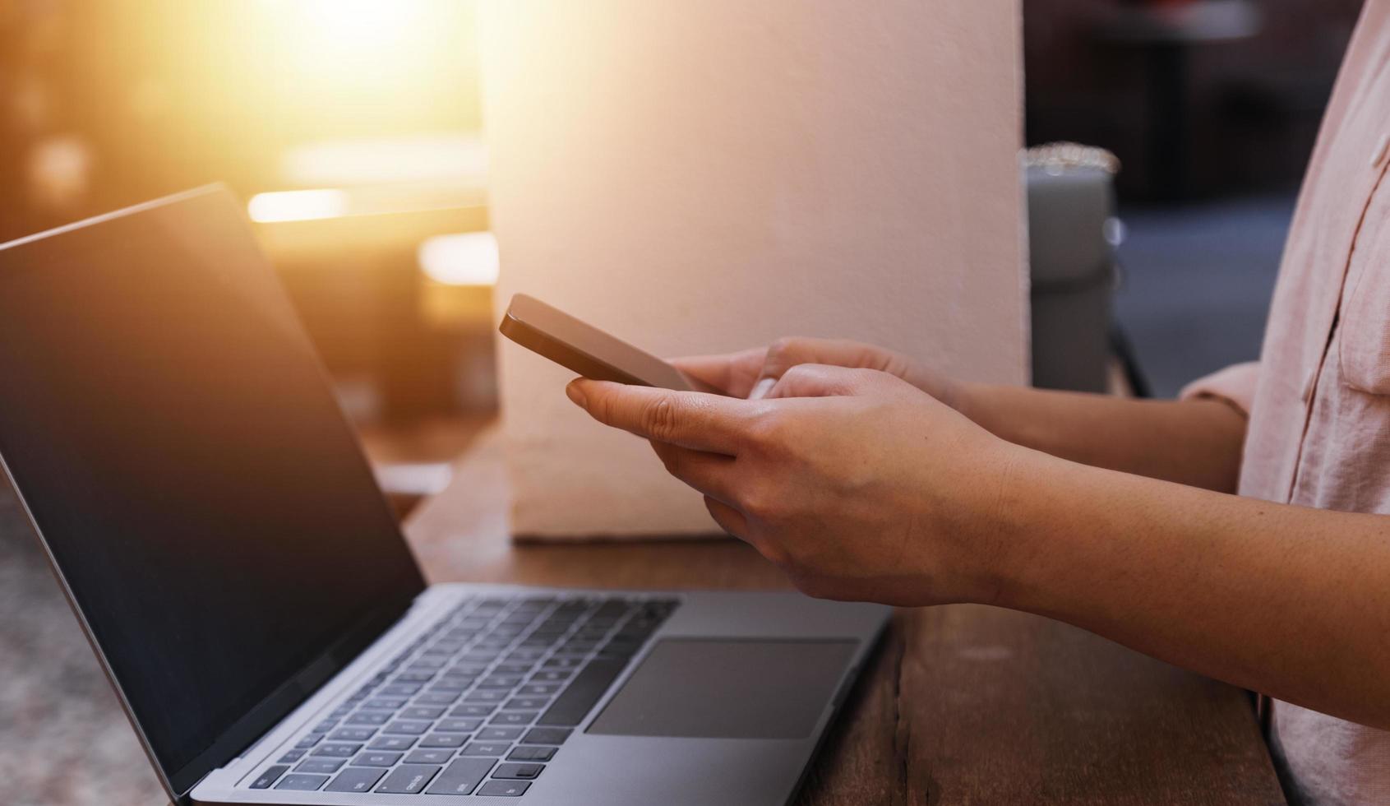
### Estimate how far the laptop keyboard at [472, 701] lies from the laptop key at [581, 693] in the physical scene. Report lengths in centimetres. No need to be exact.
~5 cm

